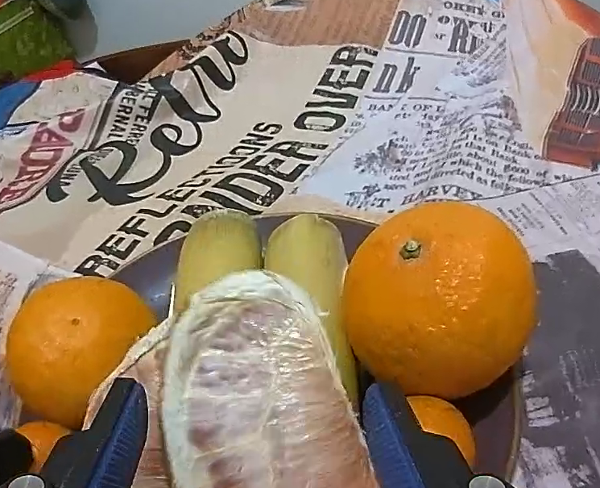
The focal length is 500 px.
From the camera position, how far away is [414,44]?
43.6cm

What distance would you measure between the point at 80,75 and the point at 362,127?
2.506 ft

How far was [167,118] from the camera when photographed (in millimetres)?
421

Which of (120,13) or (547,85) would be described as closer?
(547,85)

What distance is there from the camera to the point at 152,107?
41.5 centimetres

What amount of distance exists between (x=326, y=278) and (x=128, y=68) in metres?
0.88

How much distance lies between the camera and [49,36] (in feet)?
4.67

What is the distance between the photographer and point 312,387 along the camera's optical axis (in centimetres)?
12.7

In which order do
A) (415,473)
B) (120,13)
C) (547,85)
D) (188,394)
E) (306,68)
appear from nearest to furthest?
1. (415,473)
2. (188,394)
3. (547,85)
4. (306,68)
5. (120,13)

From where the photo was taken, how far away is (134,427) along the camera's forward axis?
103 mm

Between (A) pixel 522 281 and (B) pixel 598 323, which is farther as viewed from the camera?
(B) pixel 598 323

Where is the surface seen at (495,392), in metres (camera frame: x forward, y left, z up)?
(0.159, -0.069, -0.050)

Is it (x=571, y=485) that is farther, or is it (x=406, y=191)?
(x=406, y=191)

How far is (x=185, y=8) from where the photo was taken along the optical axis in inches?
55.97

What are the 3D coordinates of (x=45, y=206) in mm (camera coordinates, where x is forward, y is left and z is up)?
(308, 172, 28)

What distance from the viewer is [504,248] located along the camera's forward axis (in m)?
0.14

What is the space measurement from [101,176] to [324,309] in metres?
0.23

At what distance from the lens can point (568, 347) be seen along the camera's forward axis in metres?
0.18

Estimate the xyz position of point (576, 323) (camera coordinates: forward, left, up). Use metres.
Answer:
(0.183, -0.116, -0.031)

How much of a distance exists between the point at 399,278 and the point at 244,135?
0.878 feet

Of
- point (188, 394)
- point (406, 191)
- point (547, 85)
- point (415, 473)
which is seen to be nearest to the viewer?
point (415, 473)

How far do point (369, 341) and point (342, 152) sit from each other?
20.9cm

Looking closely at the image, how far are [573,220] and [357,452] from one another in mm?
181
